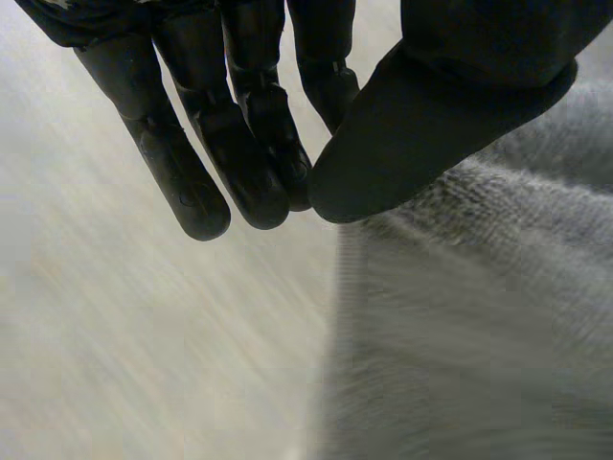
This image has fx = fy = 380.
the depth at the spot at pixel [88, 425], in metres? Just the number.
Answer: 0.445
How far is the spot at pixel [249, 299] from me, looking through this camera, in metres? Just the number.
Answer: 0.534
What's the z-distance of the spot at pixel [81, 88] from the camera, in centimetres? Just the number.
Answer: 52.3
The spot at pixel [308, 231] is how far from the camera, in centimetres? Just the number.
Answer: 58.3
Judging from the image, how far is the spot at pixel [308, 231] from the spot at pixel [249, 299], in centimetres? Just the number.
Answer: 13.7
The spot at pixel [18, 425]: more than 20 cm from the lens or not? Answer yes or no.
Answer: Yes.
